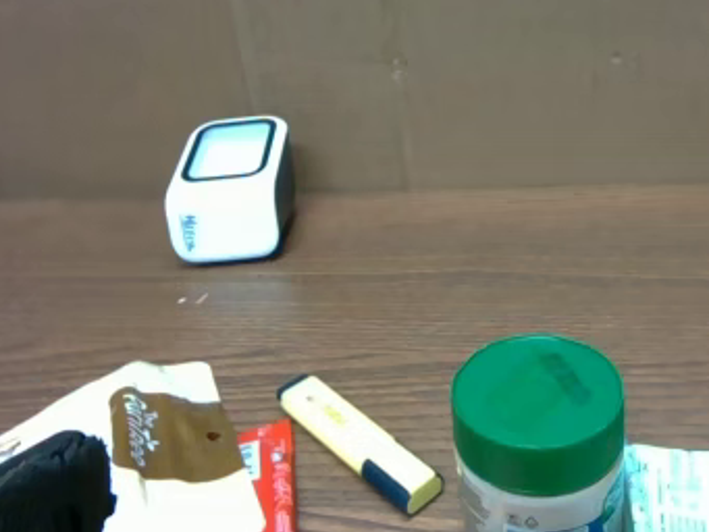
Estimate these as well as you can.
Which one is farther, camera-wise: the spot at pixel [146, 285] or the spot at pixel [381, 173]?
The spot at pixel [381, 173].

How far away does the spot at pixel [522, 217] sit from the point where this was shot (cm)?
55.9 centimeters.

Can you tell how far the spot at pixel [635, 50] is from the camera (cm)?
52.7 centimeters.

Estimate the distance between the camera and the spot at pixel [285, 32]. Answer in cm.
61.4 centimeters.

